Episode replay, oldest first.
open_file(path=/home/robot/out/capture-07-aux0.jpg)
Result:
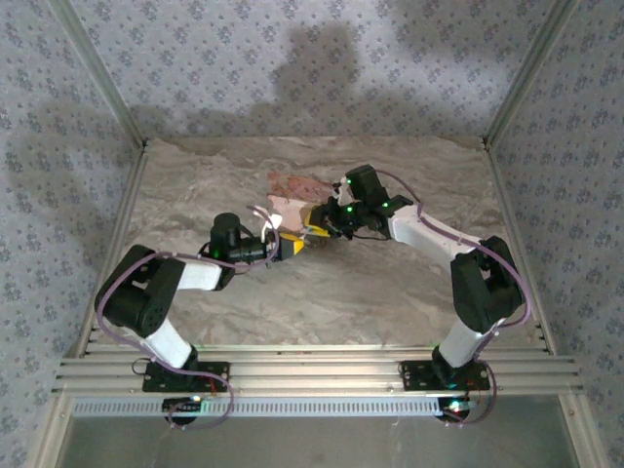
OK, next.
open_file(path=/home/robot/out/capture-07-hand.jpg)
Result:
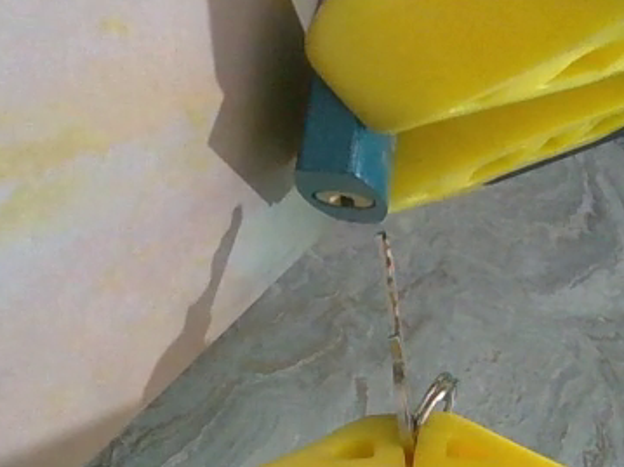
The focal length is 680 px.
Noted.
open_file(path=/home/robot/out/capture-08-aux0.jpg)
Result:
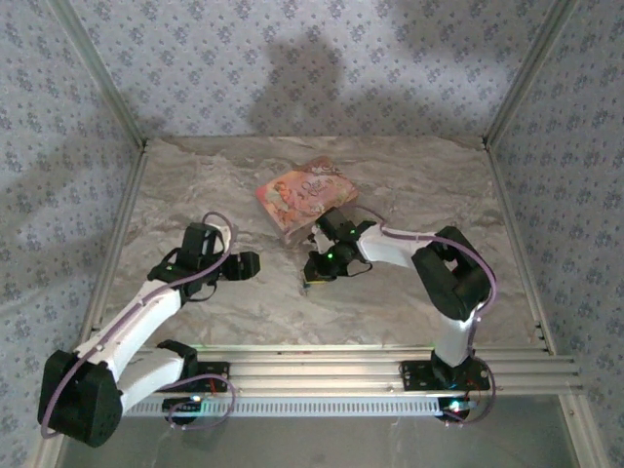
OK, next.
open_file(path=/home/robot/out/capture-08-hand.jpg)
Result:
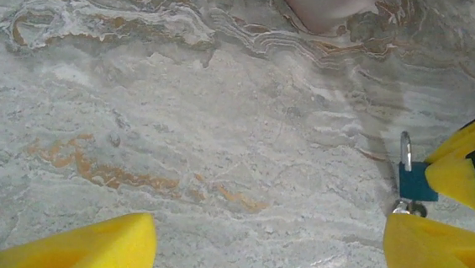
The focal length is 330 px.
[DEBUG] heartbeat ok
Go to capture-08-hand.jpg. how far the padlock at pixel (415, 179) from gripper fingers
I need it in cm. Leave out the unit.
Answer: 16.5
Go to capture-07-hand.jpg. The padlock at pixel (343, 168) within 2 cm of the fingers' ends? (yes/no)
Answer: No
